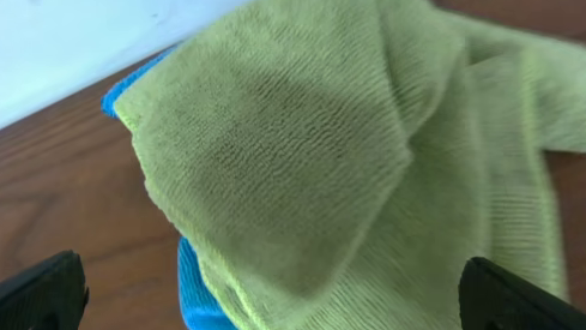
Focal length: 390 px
Q1. Which is the closer of the two, the point at 89,22 or the point at 239,273?
A1. point at 239,273

Q2. what depth is the point at 366,148 at
Report lengths in centimeters. Digits only.
A2. 12.4

Q3. Estimate the camera's range to the point at 483,100. Report lengths in centimeters. Digits only.
A3. 15.8

Q4. Report the depth value at the point at 134,192. Report lengths in centimeters. Digits only.
A4. 21.2

Q5. If I'm looking through this camera, how far away is the point at 511,228 in centimeters? Digits only.
A5. 13.7

Q6. Distance from camera to the point at 548,174: does it exceed 41 centimeters?
A6. No.

